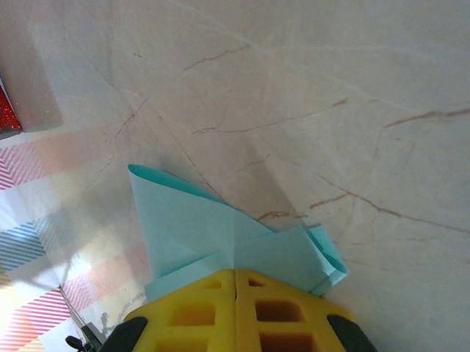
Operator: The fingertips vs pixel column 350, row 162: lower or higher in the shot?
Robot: lower
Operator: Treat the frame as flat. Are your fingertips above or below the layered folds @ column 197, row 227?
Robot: below
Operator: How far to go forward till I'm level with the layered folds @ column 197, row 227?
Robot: 12 millimetres
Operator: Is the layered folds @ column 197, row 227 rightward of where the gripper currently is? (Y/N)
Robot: N
